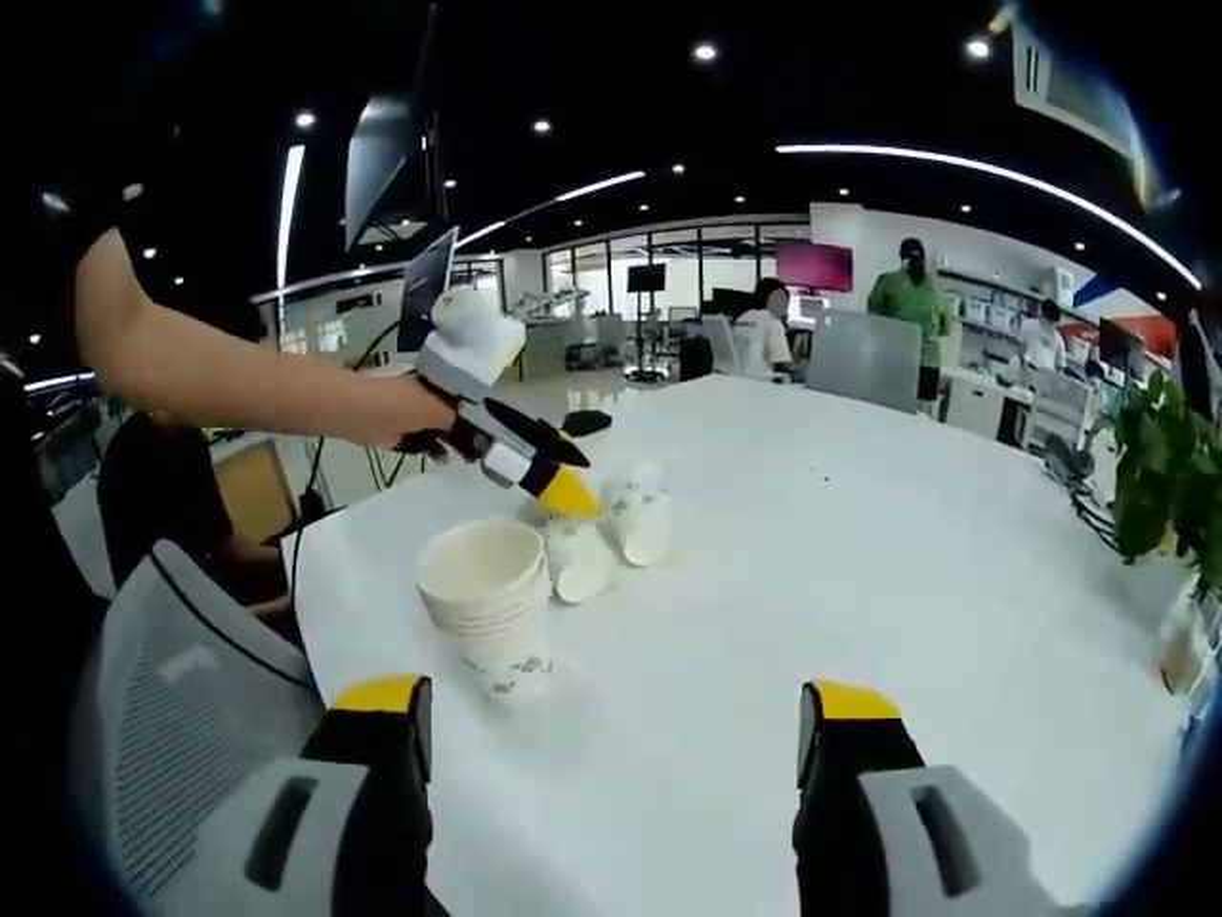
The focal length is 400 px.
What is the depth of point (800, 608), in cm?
30.0
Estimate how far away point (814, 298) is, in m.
2.531
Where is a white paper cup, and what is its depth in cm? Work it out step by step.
Position in the image: (583, 564)
Opposite edges: (574, 520), (589, 599)
Size in pixels = sqrt((589 - 574)**2 + (599 - 520)**2) = 80 px
Real size ~ 6.8 cm
Distance from the camera = focal length * real size / size in pixels = 400 * 6.8 / 80 = 34.0 cm
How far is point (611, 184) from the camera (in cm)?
341.3
